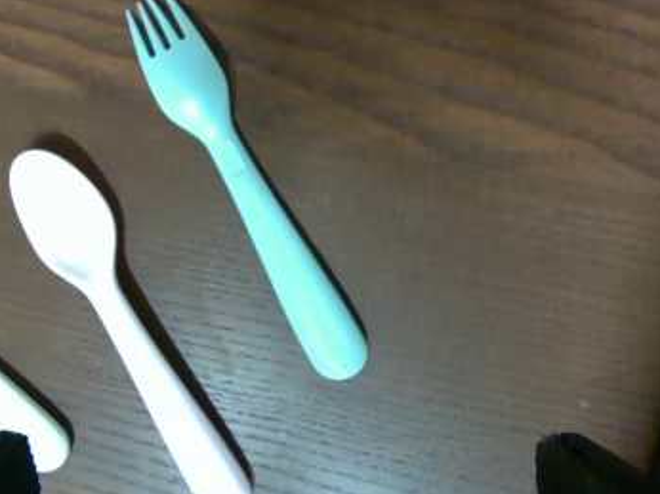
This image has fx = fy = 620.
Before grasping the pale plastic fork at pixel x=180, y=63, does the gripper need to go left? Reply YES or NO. YES
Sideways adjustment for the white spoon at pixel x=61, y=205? left 0.079 m
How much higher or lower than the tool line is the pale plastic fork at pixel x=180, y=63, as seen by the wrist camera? up 0.034 m
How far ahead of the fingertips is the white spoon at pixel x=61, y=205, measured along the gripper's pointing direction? about 0.143 m
